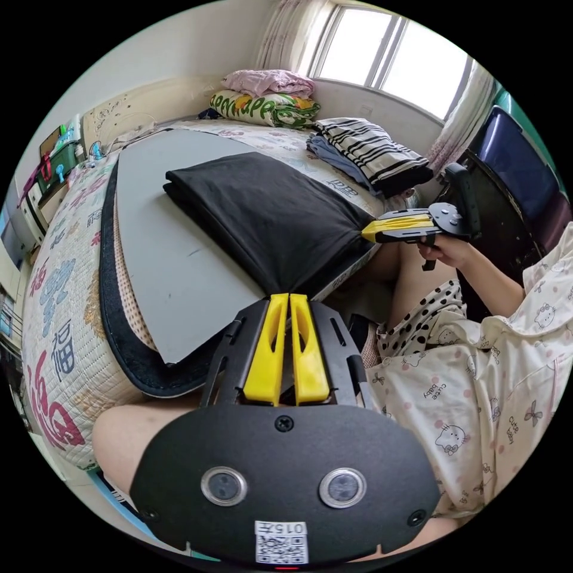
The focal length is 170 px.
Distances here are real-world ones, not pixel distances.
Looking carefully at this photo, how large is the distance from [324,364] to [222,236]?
26.6 centimetres

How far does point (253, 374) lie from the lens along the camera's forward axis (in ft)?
0.223

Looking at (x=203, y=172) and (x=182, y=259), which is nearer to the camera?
(x=182, y=259)

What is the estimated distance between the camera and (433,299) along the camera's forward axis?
0.352 metres

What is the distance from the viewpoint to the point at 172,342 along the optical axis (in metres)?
0.185

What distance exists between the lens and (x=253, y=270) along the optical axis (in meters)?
0.249

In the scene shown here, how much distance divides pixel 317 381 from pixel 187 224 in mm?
354

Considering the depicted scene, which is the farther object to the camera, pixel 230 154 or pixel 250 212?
pixel 230 154

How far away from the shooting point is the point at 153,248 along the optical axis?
24.4cm

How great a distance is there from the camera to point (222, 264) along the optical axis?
0.257 metres

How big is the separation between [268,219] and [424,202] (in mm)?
1461

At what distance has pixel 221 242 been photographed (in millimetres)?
277

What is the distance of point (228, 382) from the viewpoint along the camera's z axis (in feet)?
0.208

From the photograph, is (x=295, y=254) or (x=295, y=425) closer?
(x=295, y=425)

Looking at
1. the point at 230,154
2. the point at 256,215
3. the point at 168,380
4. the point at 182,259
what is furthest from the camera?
the point at 230,154

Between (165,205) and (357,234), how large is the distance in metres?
0.451

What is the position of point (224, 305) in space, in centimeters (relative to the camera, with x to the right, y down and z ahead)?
(-9.2, 1.7, 22.6)

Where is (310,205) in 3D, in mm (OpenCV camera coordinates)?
(47, -198, 347)

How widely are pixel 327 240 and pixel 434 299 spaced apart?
0.340 meters

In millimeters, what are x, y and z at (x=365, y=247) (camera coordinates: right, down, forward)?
(180, -108, 363)

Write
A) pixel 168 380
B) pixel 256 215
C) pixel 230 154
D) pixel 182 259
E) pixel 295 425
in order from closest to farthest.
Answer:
pixel 295 425 < pixel 168 380 < pixel 182 259 < pixel 256 215 < pixel 230 154

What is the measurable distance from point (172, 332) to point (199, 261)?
0.395 ft

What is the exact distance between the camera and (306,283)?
0.266m
